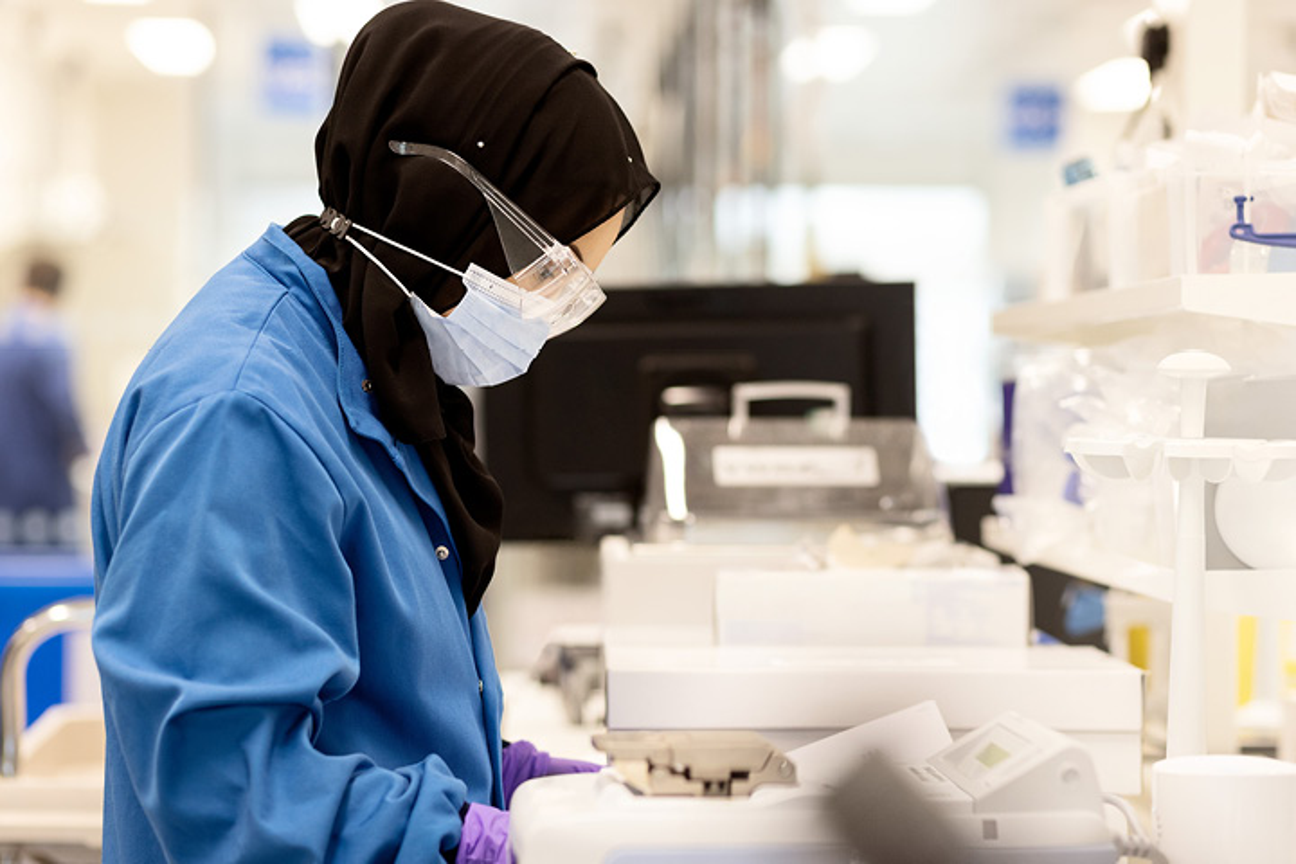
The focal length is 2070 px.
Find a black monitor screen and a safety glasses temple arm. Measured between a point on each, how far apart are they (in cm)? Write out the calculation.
Black monitor screen: pixel (695, 368), depth: about 216.6 cm
Safety glasses temple arm: pixel (481, 186), depth: about 132.7 cm
Difference across the image: about 18.1 cm
Depth difference = 216.6 - 132.7 = 83.9 cm
Straight-line distance = sqrt(difference across the image^2 + depth difference^2) = sqrt(18.1^2 + 83.9^2) = 85.8 cm
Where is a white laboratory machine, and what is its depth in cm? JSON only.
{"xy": [875, 690], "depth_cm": 136.6}
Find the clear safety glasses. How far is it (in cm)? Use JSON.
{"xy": [524, 256], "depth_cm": 135.2}
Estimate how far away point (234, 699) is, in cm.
113.1
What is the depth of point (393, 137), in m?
1.321
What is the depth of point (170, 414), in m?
1.182
